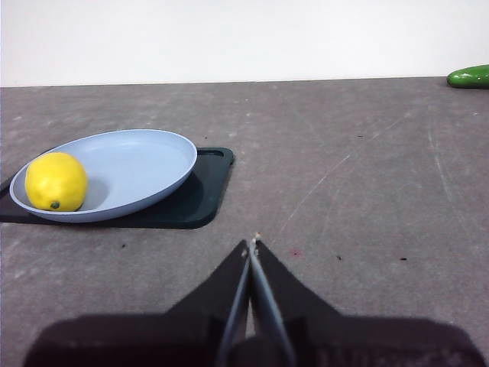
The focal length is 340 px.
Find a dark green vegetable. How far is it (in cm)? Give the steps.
Pixel: (467, 75)
Edge pixels: (467, 67), (467, 88)
Size in pixels = 88 - 67 = 21 px
Physical size: about 3.8 cm
Depth = focal length * physical size / size in pixels = 340 * 3.8 / 21 = 61.5 cm
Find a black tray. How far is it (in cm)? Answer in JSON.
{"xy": [200, 195], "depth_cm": 37.9}
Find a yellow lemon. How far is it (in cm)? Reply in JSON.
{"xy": [56, 183], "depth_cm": 32.4}
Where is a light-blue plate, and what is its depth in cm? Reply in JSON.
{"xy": [146, 164], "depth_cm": 43.7}
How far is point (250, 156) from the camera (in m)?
0.466
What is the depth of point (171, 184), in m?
0.348
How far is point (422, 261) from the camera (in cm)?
28.9
